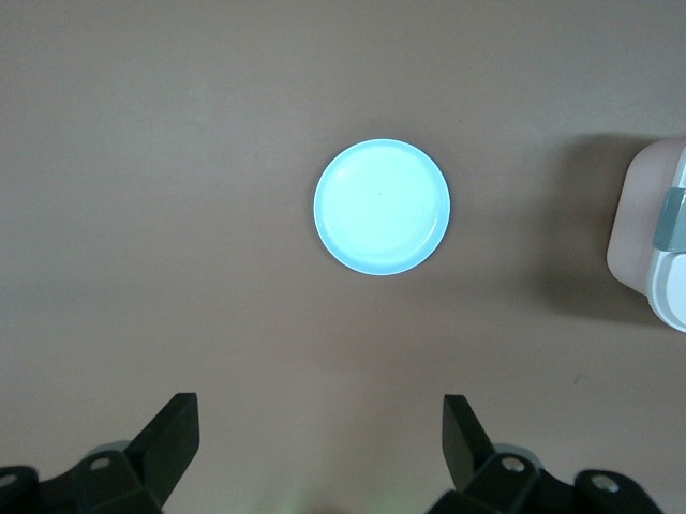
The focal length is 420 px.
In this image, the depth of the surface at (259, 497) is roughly 70 cm.
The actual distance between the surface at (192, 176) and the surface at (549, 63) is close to 50 cm.
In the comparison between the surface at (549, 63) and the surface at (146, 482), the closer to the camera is the surface at (146, 482).
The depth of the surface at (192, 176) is 59 cm.
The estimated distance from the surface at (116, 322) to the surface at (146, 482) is 61 cm.
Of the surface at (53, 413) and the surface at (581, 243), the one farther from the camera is the surface at (53, 413).
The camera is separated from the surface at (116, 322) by 64 cm.
